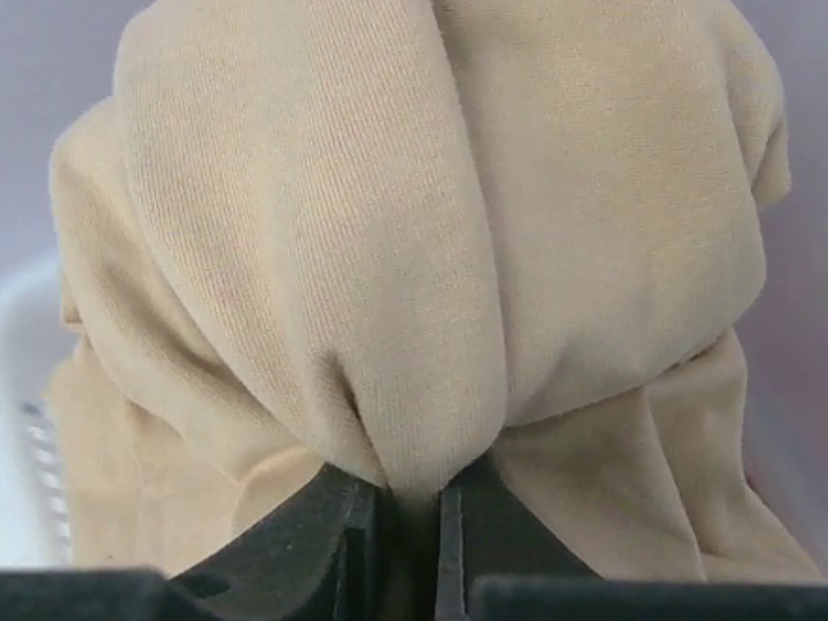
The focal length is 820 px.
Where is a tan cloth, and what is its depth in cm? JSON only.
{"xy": [418, 172], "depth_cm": 9.9}
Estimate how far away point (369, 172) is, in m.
0.099
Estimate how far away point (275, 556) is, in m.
0.083
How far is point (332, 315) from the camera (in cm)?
10.0
